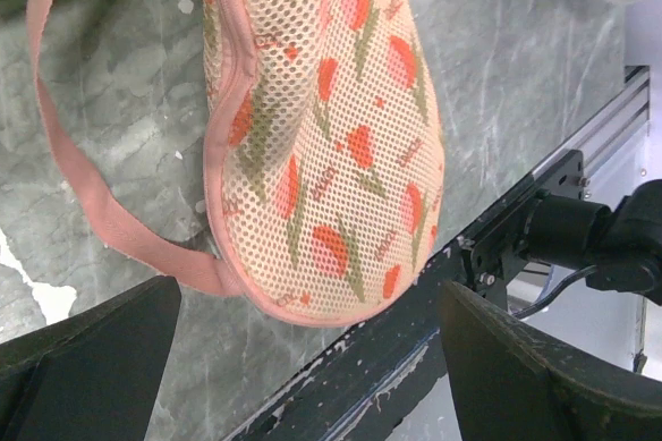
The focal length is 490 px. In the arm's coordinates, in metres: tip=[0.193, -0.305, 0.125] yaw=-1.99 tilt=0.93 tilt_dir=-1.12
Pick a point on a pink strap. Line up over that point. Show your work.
Pink strap: pixel (198, 271)
Going straight down, the gripper lands at: (155, 223)
Error right in the image ≈ 0.021 m
Error up in the image ≈ -0.028 m
Image right, in the arm's axes = (cos(yaw), sin(yaw)) = (cos(-1.99), sin(-1.99)) = (-0.407, -0.913)
Image up, in the arm's axes = (-sin(yaw), cos(yaw)) = (0.913, -0.407)
Move = error right × image right + error up × image up = 0.021 × (-0.407, -0.913) + (-0.028) × (0.913, -0.407) = (-0.034, -0.008) m
New position = tip + move = (0.193, -0.305) + (-0.034, -0.008) = (0.159, -0.313) m
Distance to move = √((-0.034)² + (-0.008)²) = 0.035 m
Lined up to begin with (within 0.02 m)? 0.035 ≥ 0.02, so no
